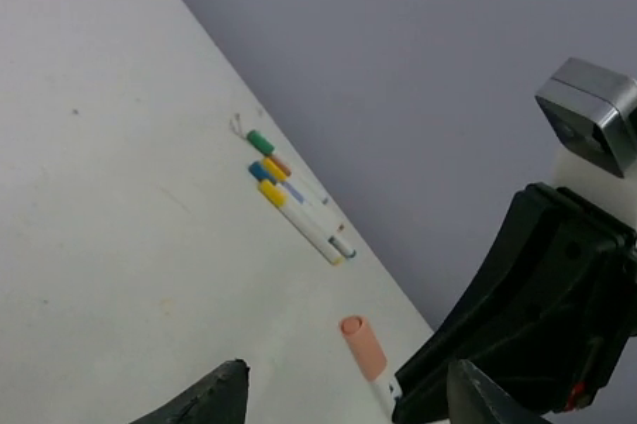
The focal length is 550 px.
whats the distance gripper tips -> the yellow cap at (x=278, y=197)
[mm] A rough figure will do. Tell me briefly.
Looks like 431 mm.
